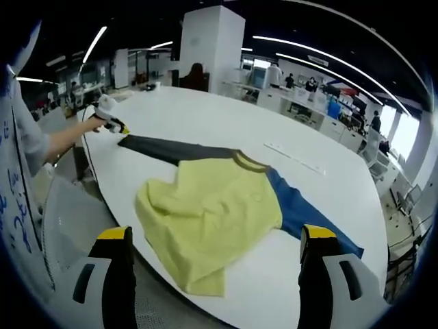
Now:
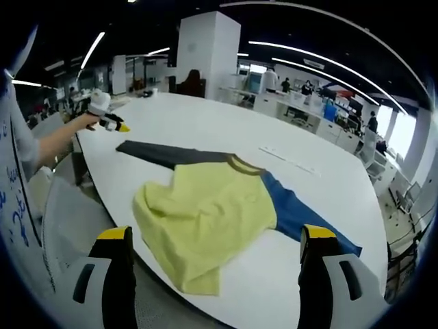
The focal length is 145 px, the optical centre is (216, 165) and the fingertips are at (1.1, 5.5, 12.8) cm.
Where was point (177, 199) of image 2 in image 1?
[181, 197]
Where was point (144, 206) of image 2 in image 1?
[147, 204]
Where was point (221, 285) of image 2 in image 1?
[226, 286]
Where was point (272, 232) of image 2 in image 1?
[277, 232]
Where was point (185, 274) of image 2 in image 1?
[190, 275]
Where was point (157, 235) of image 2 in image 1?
[161, 234]
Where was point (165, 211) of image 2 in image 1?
[169, 209]
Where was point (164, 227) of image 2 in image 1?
[168, 226]
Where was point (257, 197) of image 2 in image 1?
[262, 196]
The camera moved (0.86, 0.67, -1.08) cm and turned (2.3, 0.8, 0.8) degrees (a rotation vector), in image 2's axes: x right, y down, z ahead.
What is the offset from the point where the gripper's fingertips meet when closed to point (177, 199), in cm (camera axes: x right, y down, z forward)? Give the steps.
Same point in image 1: (181, 197)
Lens distortion: small
With the camera's turn undone = (181, 197) rotated by (-2.3, -0.8, -0.8) degrees = (179, 204)
Parallax in y = 204 - 199 = 5 px, too small to triangulate
Depth by eye ≈ 33.6 cm
Right of the camera ≈ -9.4 cm
Down from the camera ≈ 8.2 cm
Offset = (right, down, depth) - fingertips = (-9.4, 8.2, 33.6) - (1.1, 5.5, 12.8) = (-10.5, 2.7, 20.8) cm
Between the fingers? no
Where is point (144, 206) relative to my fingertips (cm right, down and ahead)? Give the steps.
Same point in image 1: (147, 204)
Lens distortion: too large to triangulate
Depth by eye ≈ 30.3 cm
Right of the camera ≈ -16.9 cm
Down from the camera ≈ 9.8 cm
Offset = (right, down, depth) - fingertips = (-16.9, 9.8, 30.3) - (1.1, 5.5, 12.8) = (-18.0, 4.3, 17.5) cm
Between the fingers? no
